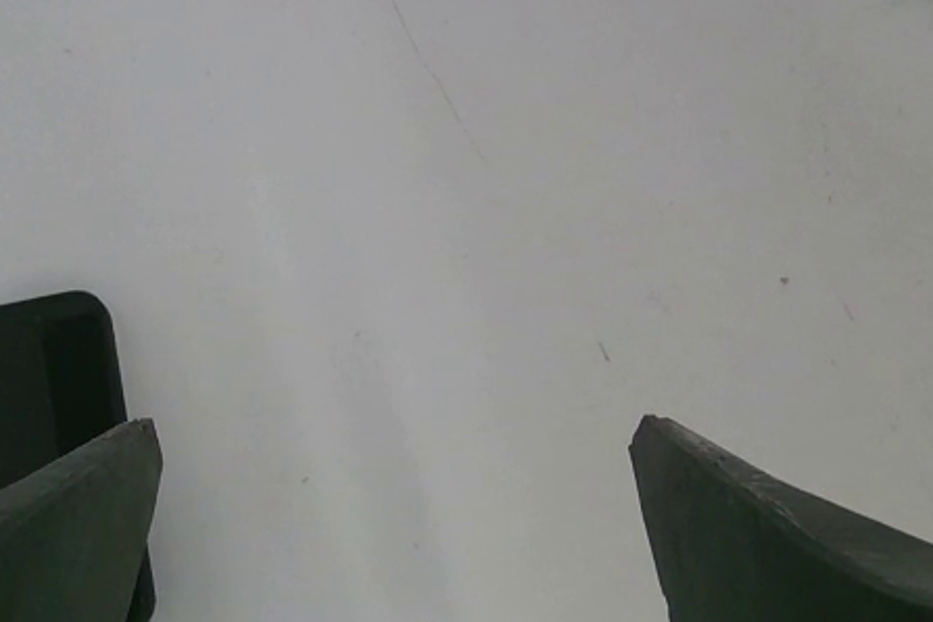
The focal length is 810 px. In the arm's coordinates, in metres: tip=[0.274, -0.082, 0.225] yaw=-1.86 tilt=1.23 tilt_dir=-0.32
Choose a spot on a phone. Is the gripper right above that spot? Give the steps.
Phone: at (30, 368)
Where the gripper would land: (368, 543)
Gap right in the image ≈ -0.146 m
Gap up in the image ≈ 0.071 m
Image right, in the arm's axes = (cos(yaw), sin(yaw)) = (cos(-1.86), sin(-1.86)) = (-0.285, -0.958)
Image up, in the arm's axes = (-sin(yaw), cos(yaw)) = (0.958, -0.285)
Move = gap right · image right + gap up · image up = -0.146 · (-0.285, -0.958) + 0.071 · (0.958, -0.285) = (0.110, 0.120) m
Goal = tip + move = (0.274, -0.082) + (0.110, 0.120) = (0.384, 0.038) m
Length of the move = √(0.110² + 0.120²) = 0.163 m
Lined up (within 0.02 m)? 0.163 ≥ 0.02, so no
